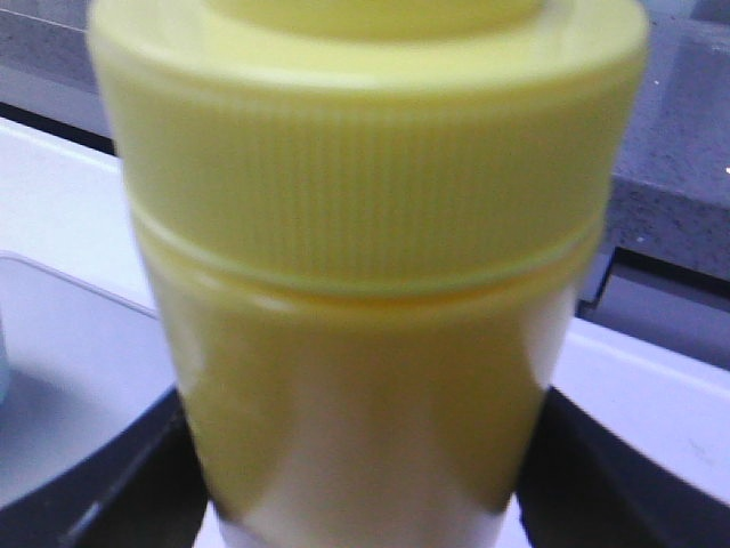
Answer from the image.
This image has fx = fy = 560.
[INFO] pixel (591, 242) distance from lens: 0.073 metres
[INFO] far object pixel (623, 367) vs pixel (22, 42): pixel (22, 42)
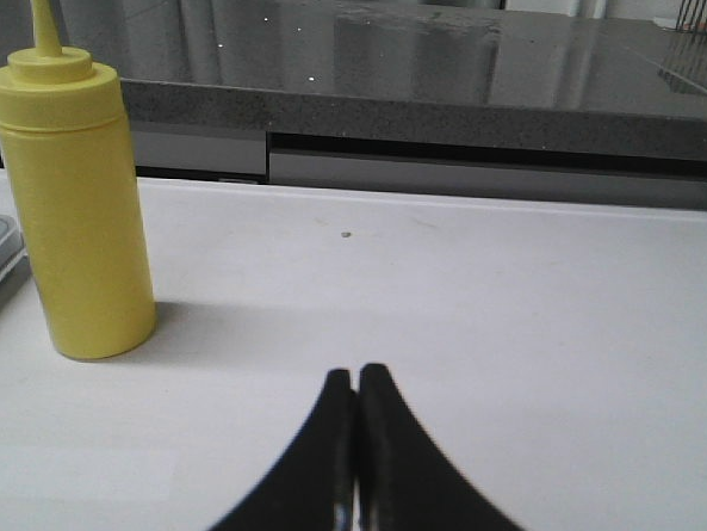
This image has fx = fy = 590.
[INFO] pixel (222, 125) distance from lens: 0.542 metres
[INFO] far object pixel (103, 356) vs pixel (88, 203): pixel (103, 356)
